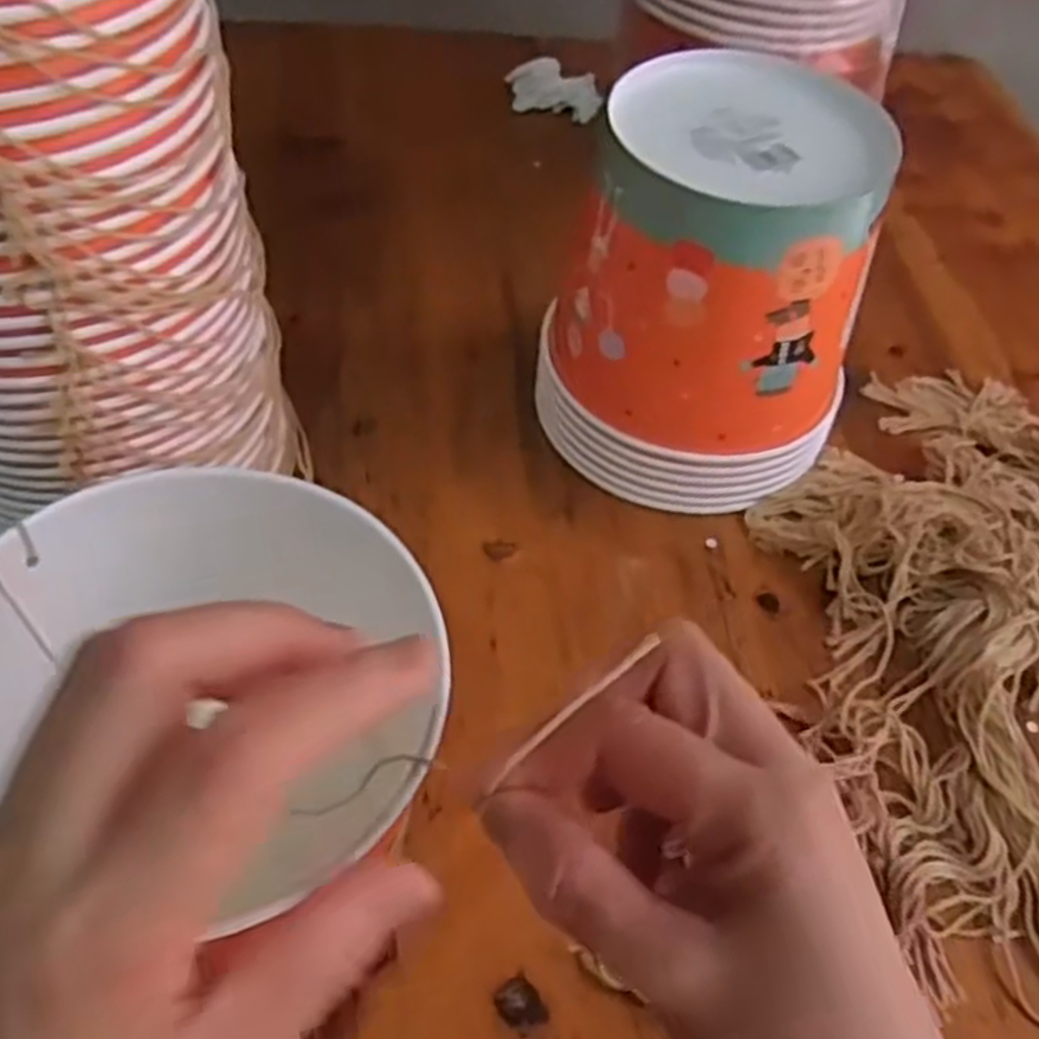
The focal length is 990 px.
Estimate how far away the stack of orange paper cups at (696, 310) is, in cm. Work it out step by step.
Opposite edges: (769, 53), (655, 509)
Real size ≈ 23.9 cm
Size in pixels = √((769 - 655)² + (509 - 53)²) = 470 px
Depth = focal length × real size / size in pixels = 990 × 23.9 / 470 = 50.3 cm
